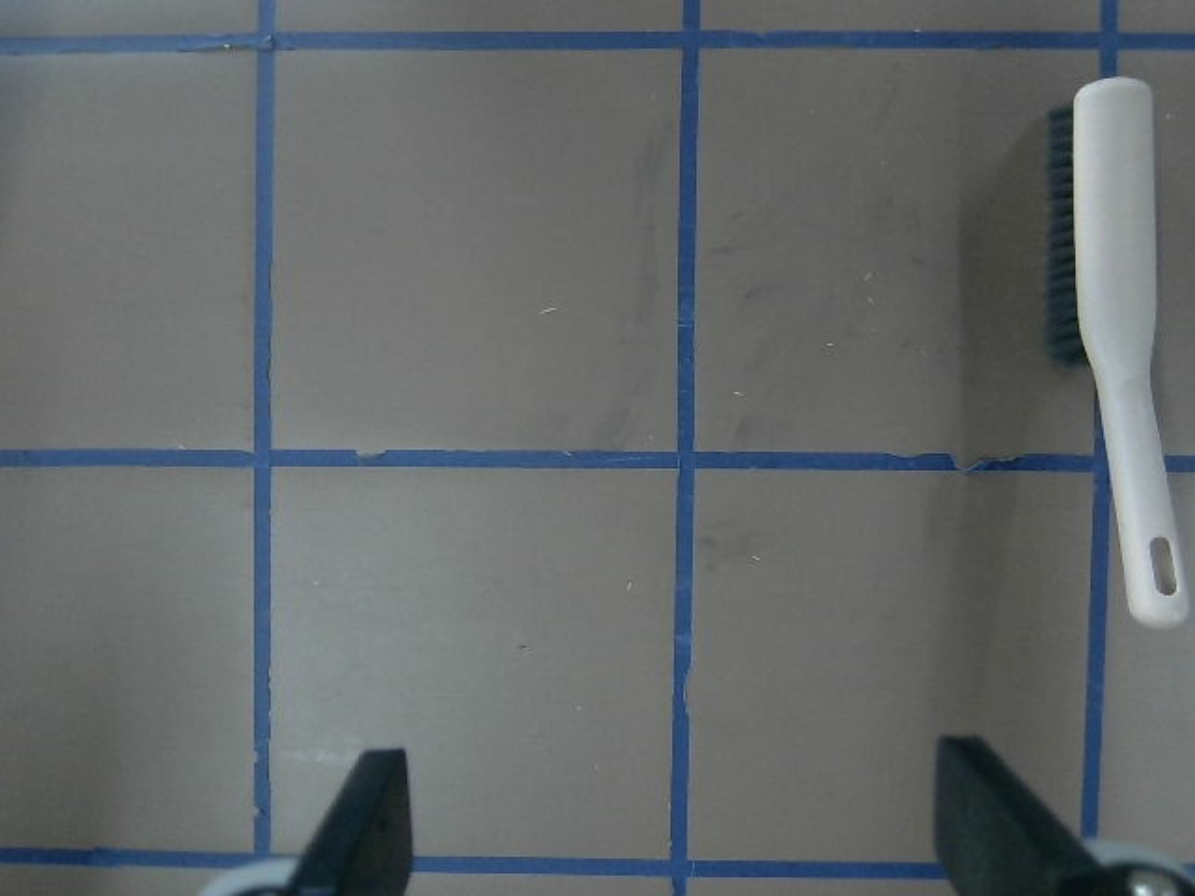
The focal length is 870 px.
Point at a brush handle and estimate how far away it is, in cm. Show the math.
Pixel: (1113, 107)
Edges: (1106, 79), (1144, 624)
Span in the image = √((1144 - 1106)² + (624 - 79)²) = 546 px
True span ≈ 27.3 cm
Distance from the camera = focal length · true span / span in the image = 870 · 27.3 / 546 = 43.5 cm
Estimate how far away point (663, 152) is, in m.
0.492
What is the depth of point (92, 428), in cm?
50.4
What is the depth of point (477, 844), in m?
0.508
